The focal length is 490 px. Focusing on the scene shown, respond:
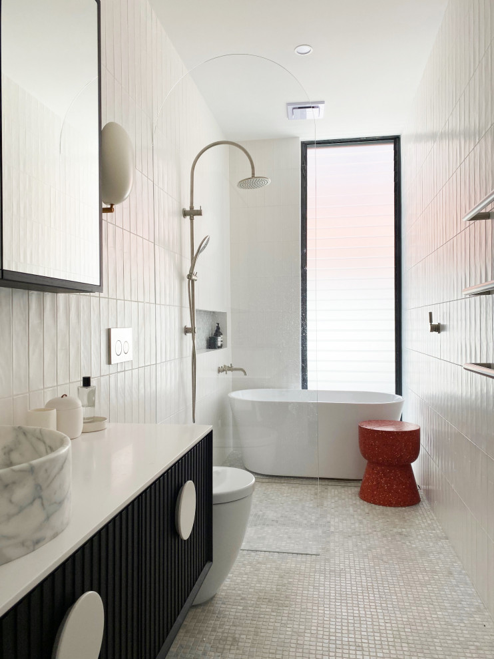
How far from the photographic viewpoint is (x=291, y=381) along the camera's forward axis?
250 centimetres

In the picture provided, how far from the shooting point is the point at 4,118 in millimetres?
1093

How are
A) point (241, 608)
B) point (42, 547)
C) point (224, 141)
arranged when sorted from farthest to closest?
point (224, 141) → point (241, 608) → point (42, 547)

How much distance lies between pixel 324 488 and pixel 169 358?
1517 millimetres

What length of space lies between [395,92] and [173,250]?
77.0 inches

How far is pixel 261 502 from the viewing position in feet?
8.21

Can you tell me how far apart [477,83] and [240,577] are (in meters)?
2.26

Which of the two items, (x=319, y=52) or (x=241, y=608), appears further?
(x=319, y=52)

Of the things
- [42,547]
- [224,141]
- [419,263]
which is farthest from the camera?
[419,263]

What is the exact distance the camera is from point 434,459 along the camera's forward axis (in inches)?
114

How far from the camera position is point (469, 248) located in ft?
6.81

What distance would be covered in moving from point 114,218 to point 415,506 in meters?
2.39

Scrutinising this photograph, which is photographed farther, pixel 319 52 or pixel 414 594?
pixel 319 52

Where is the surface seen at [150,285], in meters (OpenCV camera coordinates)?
(-0.46, -0.21, 2.31)

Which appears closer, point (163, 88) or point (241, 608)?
point (241, 608)

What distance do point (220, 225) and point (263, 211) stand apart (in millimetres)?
232

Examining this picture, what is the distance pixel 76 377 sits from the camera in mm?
1625

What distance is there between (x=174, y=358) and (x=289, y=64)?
1.87 meters

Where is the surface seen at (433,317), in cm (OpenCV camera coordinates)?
(109, -7, 288)

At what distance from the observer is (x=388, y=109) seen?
11.6ft

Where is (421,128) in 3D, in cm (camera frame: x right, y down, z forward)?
(113, -130, 317)

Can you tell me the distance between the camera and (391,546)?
2.44 m

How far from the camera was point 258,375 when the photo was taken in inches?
98.4
